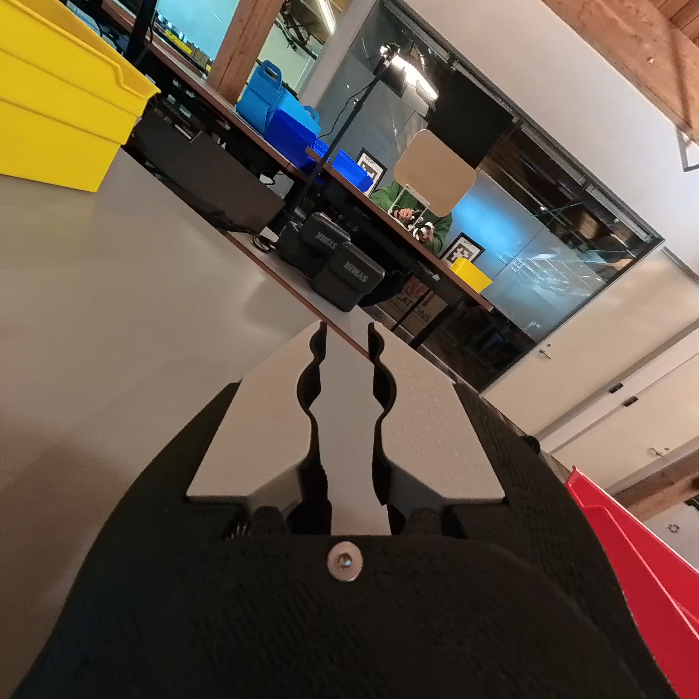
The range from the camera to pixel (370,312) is 345 cm.
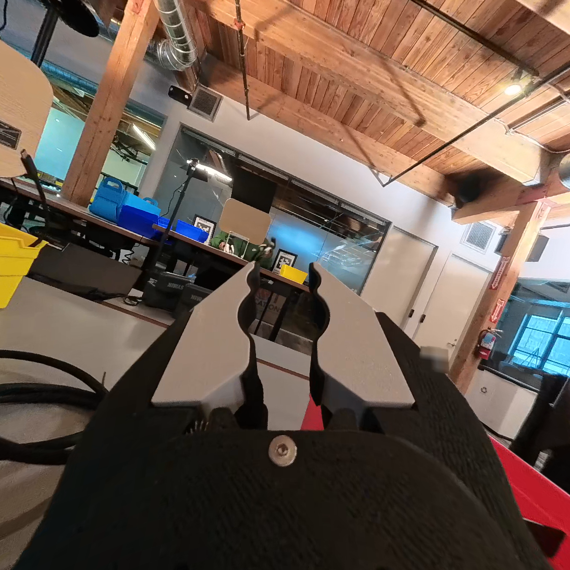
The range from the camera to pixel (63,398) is 22 cm.
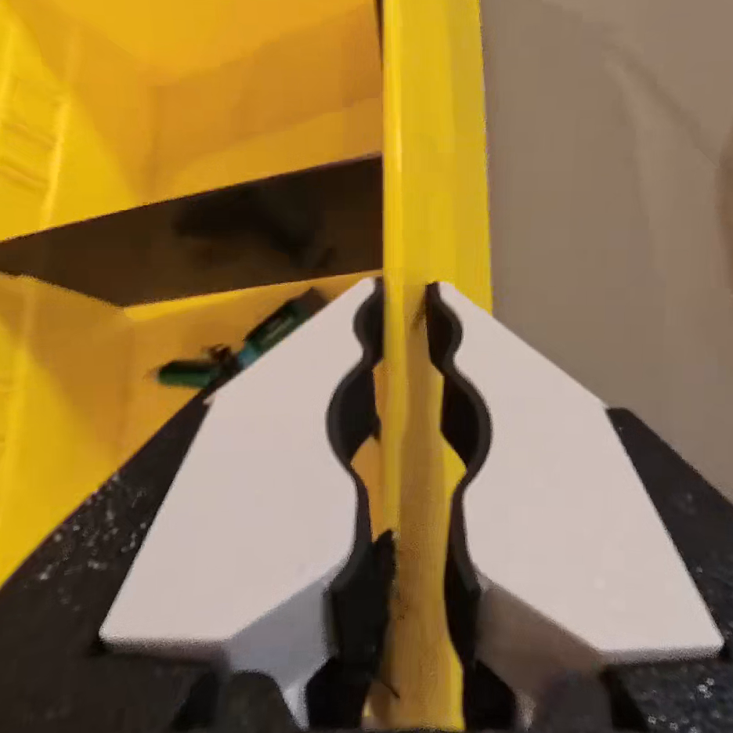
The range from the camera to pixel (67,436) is 27 cm.
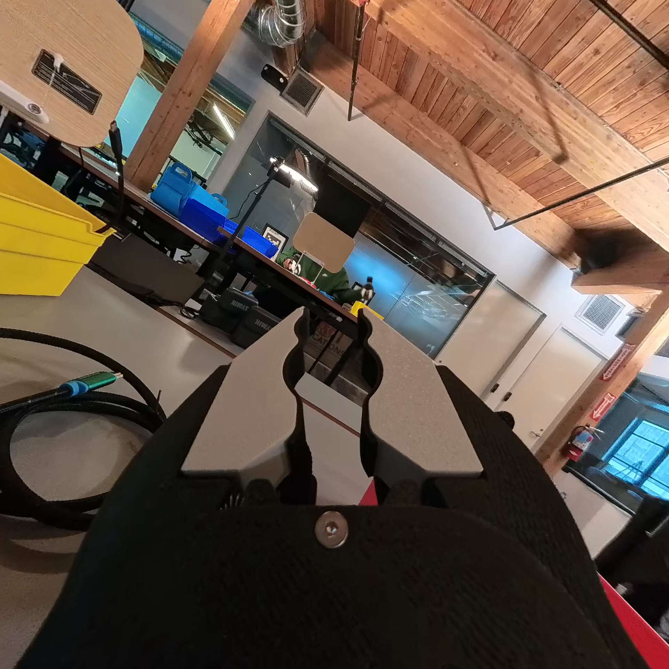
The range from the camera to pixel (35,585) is 13 cm.
